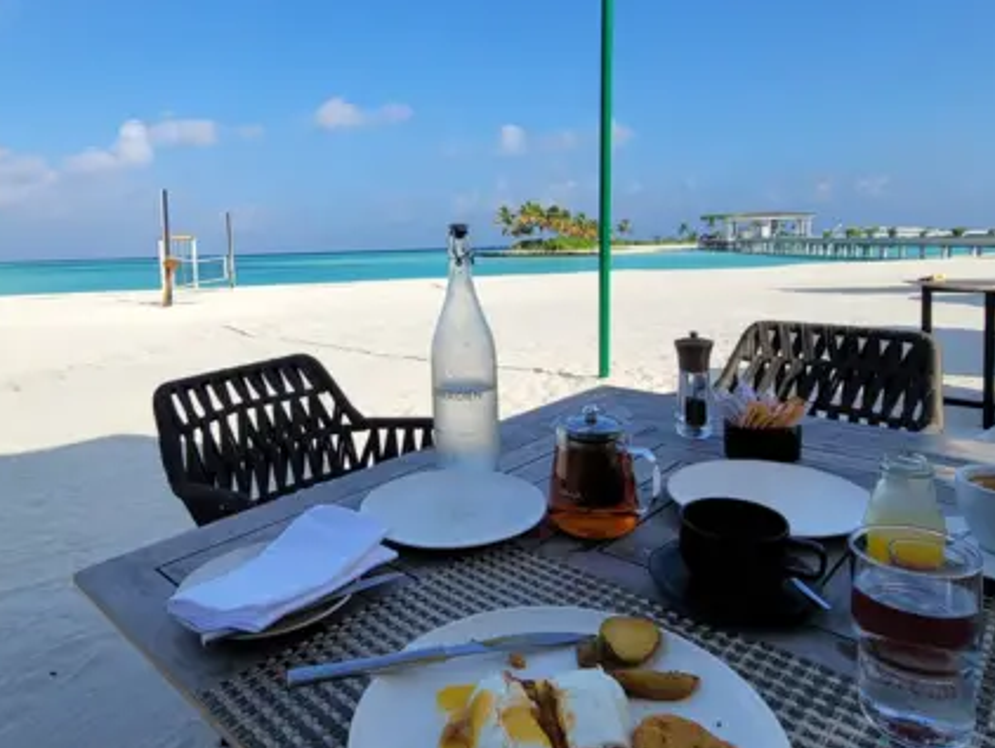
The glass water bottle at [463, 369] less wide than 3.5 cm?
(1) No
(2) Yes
1
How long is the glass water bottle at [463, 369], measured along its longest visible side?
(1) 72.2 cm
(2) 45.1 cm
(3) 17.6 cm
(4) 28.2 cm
4
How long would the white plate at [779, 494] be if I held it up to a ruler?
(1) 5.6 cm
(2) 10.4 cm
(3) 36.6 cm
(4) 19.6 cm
4
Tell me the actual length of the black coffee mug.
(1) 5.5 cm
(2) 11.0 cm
2
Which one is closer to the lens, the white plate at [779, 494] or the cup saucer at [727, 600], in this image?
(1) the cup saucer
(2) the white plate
1
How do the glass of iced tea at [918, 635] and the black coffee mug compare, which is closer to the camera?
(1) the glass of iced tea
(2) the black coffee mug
1
